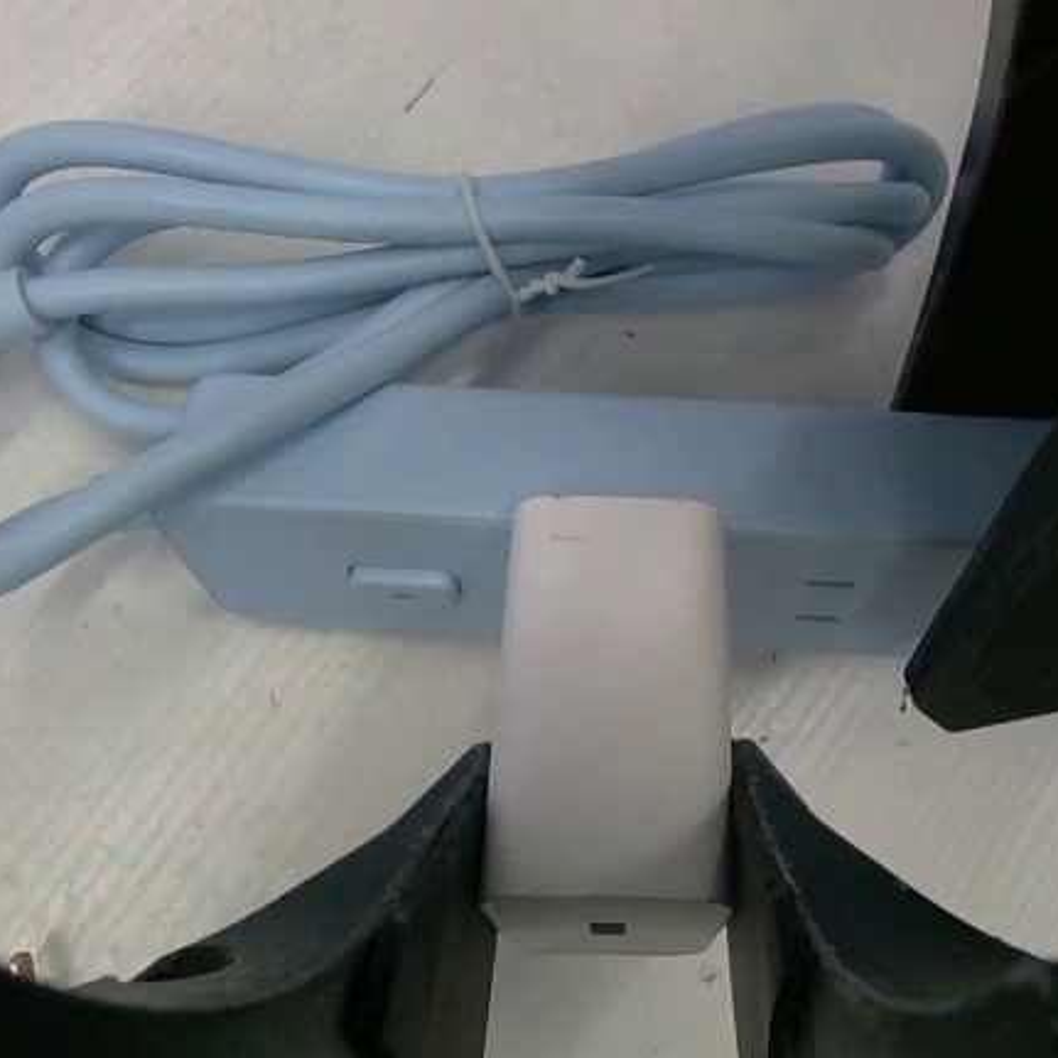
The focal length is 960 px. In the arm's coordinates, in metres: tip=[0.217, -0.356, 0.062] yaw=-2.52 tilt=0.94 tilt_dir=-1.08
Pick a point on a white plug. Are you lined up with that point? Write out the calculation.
White plug: at (605, 703)
Spot straight below the gripper: (621, 755)
Error right in the picture ≈ -0.004 m
Error up in the picture ≈ 0.008 m
Picture right, in the arm's axes = (cos(yaw), sin(yaw)) = (cos(-2.52), sin(-2.52)) = (-0.813, -0.582)
Picture up, in the arm's axes = (-sin(yaw), cos(yaw)) = (0.582, -0.813)
Move = error right · picture right + error up · picture up = -0.004 · (-0.813, -0.582) + 0.008 · (0.582, -0.813) = (0.008, -0.004) m
Target = tip + move = (0.217, -0.356) + (0.008, -0.004) = (0.225, -0.360) m
Length of the move = √(0.008² + (-0.004)²) = 0.009 m
Lined up (within 0.02 m)? 0.009 < 0.02, so yes
